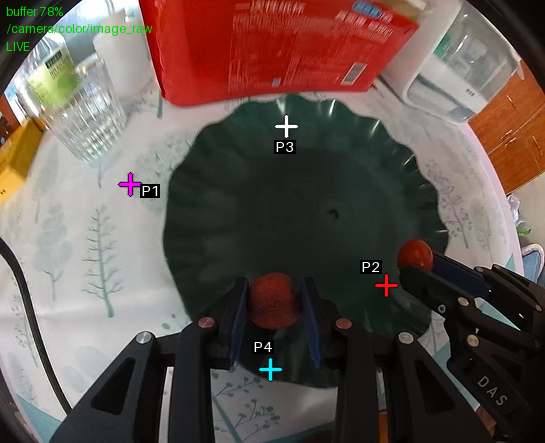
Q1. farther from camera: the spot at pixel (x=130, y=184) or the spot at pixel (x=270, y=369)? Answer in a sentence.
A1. Comparing the spot at pixel (x=270, y=369) and the spot at pixel (x=130, y=184), the more distant object is the spot at pixel (x=130, y=184).

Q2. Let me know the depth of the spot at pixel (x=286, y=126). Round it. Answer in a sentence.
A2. The distance from the camera to the spot at pixel (x=286, y=126) is 7 in.

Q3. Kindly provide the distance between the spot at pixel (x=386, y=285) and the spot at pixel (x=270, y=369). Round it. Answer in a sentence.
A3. distance from the spot at pixel (x=386, y=285) to the spot at pixel (x=270, y=369) is roughly 4 in

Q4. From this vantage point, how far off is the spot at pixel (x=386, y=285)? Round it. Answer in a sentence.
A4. The depth at the spot at pixel (x=386, y=285) is 6 in.

